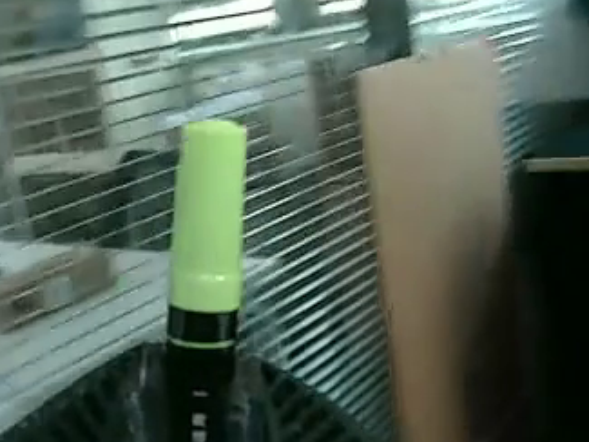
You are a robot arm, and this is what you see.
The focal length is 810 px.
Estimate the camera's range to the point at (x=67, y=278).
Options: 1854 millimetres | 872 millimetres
872 millimetres
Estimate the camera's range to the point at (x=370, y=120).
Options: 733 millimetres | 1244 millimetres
1244 millimetres
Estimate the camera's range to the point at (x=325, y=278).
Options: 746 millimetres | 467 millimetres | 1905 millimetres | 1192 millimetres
1192 millimetres
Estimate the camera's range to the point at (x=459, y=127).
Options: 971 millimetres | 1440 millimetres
1440 millimetres
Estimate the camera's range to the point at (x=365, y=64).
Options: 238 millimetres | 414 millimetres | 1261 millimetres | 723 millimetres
1261 millimetres
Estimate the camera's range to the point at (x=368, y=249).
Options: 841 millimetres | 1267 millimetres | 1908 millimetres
1267 millimetres
